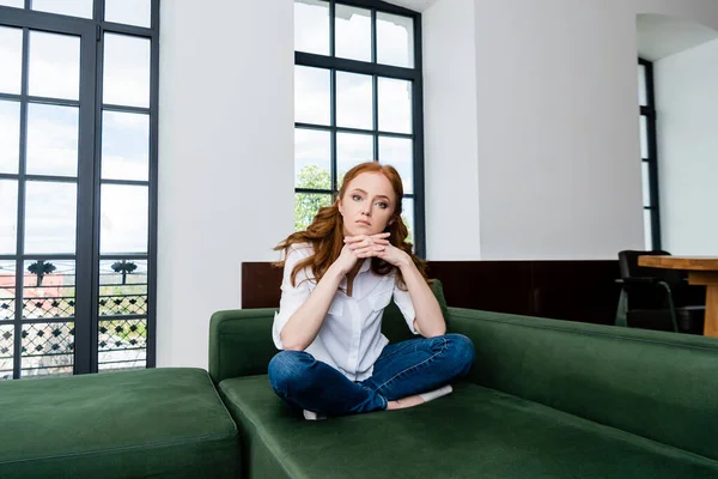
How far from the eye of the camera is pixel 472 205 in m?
3.30

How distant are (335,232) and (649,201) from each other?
14.1 feet

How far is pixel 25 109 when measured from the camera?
2729 millimetres

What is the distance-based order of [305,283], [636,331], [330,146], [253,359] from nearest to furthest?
[636,331] → [305,283] → [253,359] → [330,146]

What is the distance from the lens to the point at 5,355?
2.67 m

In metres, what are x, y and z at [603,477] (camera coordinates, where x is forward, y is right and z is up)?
(0.83, 0.40, -0.39)

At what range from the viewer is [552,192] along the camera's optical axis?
3527 mm

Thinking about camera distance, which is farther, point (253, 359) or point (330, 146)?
point (330, 146)

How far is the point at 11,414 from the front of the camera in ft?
3.92

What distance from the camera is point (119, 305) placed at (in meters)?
2.87

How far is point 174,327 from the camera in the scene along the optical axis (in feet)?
8.57

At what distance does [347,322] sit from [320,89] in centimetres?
233

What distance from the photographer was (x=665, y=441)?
1.01 meters

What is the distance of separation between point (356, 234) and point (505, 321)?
1.71ft

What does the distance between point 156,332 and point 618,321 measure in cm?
258

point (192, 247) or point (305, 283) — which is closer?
point (305, 283)

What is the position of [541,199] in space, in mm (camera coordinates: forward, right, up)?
(3480, 1236, 272)

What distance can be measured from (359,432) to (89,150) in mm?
2437

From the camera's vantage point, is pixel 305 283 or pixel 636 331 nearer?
pixel 636 331

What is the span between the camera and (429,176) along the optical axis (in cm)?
363

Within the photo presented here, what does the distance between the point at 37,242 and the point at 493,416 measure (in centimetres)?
257

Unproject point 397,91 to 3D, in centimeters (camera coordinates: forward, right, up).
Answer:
(363, 27, 104)

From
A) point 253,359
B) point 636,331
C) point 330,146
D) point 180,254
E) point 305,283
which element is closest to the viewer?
point 636,331
